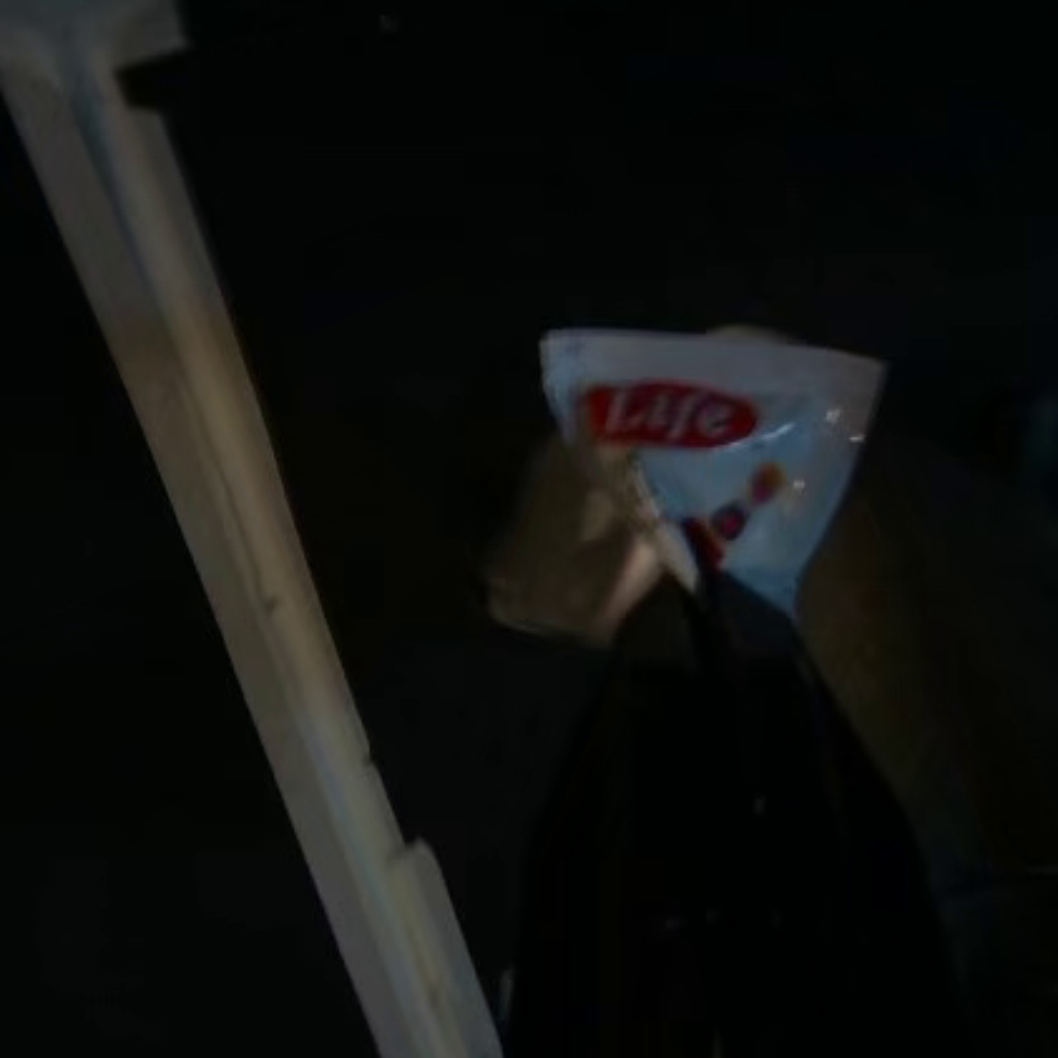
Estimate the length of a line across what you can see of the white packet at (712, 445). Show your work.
Physical size ≈ 3.8 cm
Edge pixels: (544, 385), (842, 492)
Size in the image = √((842 − 544)² + (492 − 385)²) = 317 px
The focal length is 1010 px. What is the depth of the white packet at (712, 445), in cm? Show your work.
Distance = focal length × physical size / size in the image = 1010 × 3.8 / 317 = 12.1 cm
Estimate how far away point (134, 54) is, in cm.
46.9
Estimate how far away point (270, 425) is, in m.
0.505
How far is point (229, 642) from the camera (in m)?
0.517
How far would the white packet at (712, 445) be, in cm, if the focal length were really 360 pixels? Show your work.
Distance = focal length × physical size / size in the image = 360 × 3.8 / 317 = 4.3 cm
